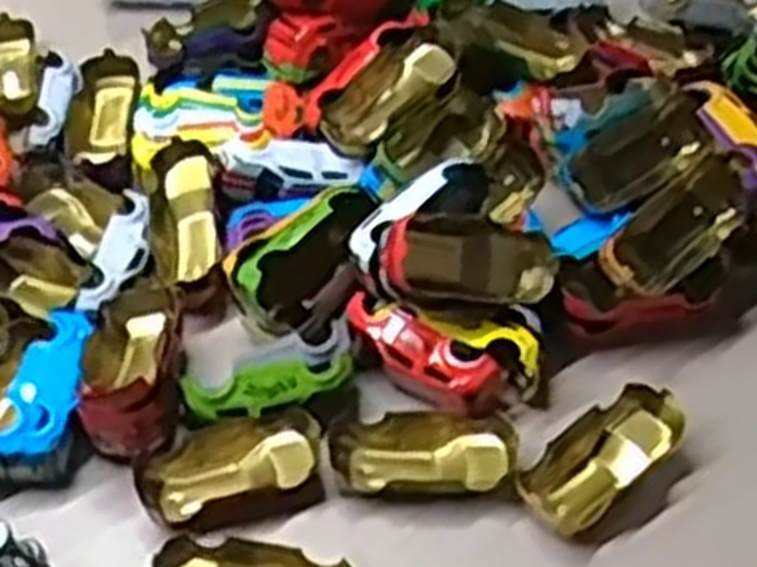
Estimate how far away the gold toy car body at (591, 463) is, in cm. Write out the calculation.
Edges: (537, 521), (670, 393)
Physical span ~ 6.4 cm
Span in pixels = sqrt((670 - 537)**2 + (521 - 393)**2) = 185 px
Focal length ~ 1260 px
Distance = focal length * physical span / span in pixels = 1260 * 6.4 / 185 = 43.6 cm
